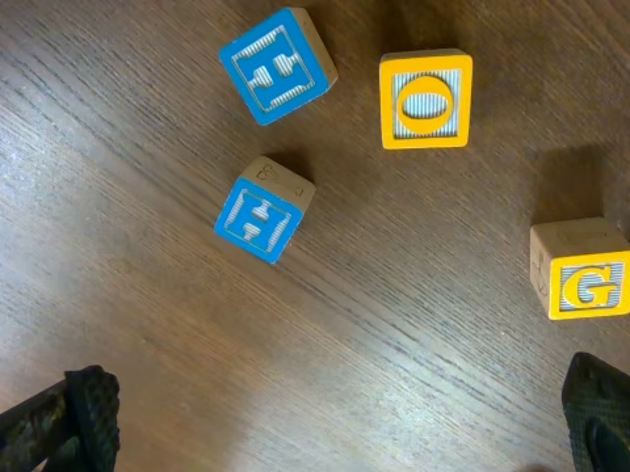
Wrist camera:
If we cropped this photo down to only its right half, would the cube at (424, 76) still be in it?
yes
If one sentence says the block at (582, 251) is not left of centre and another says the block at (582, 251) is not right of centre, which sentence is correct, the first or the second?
the first
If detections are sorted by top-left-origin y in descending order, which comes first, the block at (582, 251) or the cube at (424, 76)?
the block
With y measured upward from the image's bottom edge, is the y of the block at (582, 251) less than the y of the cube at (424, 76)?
yes
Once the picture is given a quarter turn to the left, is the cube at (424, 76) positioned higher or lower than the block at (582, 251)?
lower
